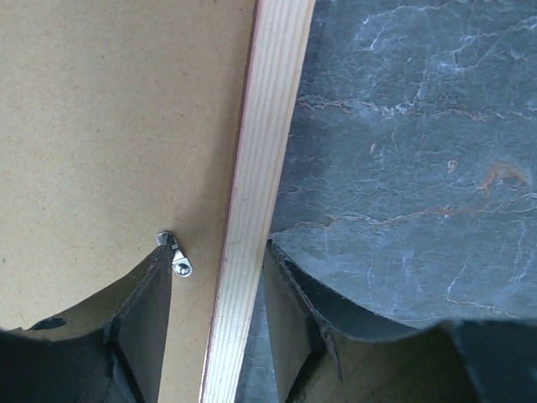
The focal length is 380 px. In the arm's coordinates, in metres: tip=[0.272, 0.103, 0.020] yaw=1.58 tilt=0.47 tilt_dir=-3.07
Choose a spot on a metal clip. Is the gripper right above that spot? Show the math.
Metal clip: pixel (183, 265)
Spot straight below the gripper: (218, 237)
Error right in the image ≈ -0.015 m
Error up in the image ≈ -0.015 m
Image right, in the arm's axes = (cos(yaw), sin(yaw)) = (cos(1.58), sin(1.58)) = (-0.009, 1.000)
Image up, in the arm's axes = (-sin(yaw), cos(yaw)) = (-1.000, -0.009)
Move = error right · image right + error up · image up = -0.015 · (-0.009, 1.000) + (-0.015) · (-1.000, -0.009) = (0.015, -0.015) m
Target = tip + move = (0.272, 0.103) + (0.015, -0.015) = (0.287, 0.088) m
Distance to move = √(0.015² + (-0.015)²) = 0.021 m
Lined up (within 0.02 m)? 0.021 ≥ 0.02, so no
